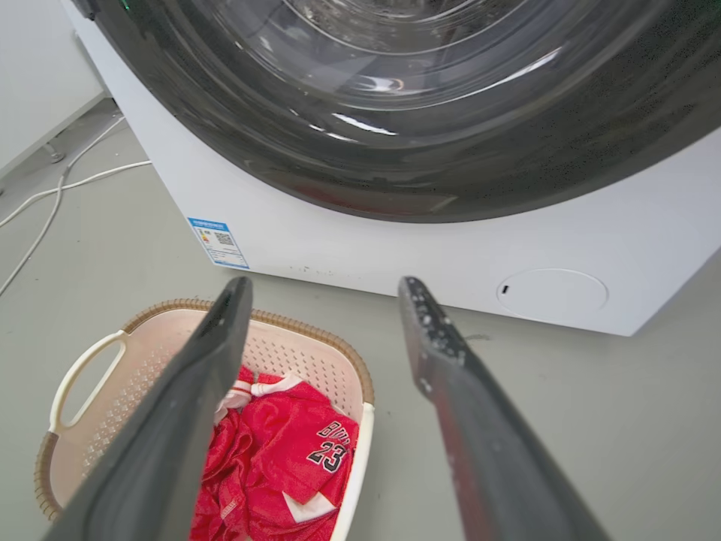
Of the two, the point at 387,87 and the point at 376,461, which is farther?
the point at 376,461

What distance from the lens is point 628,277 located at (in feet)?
1.37

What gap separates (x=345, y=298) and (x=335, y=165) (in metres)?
0.30

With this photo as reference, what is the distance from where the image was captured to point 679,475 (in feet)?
1.39

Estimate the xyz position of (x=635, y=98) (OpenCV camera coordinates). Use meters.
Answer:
(0.163, -0.102, 0.233)

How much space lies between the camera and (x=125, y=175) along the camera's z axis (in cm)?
89.6

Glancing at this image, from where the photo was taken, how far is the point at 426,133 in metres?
0.30

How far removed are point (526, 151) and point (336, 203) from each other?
16.9 centimetres

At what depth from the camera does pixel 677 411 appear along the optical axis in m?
0.47

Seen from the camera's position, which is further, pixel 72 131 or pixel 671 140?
pixel 72 131

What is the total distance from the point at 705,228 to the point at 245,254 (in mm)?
531

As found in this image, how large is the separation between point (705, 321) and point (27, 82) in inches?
58.23

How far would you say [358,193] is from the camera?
34.8 centimetres

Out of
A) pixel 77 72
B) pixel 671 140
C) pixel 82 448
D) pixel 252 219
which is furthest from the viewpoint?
pixel 77 72

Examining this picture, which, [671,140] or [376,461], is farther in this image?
[376,461]

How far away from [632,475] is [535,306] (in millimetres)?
205

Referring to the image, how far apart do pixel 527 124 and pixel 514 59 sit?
0.144 feet

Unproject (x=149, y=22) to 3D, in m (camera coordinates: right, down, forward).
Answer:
(-0.168, -0.199, 0.273)

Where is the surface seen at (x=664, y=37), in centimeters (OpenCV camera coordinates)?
(16.5, -12.7, 21.1)

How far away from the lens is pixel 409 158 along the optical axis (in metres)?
0.31

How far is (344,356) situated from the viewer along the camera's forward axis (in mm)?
371

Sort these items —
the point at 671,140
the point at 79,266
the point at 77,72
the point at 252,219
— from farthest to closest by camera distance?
the point at 77,72 → the point at 79,266 → the point at 252,219 → the point at 671,140

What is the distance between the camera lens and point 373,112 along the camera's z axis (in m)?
0.31
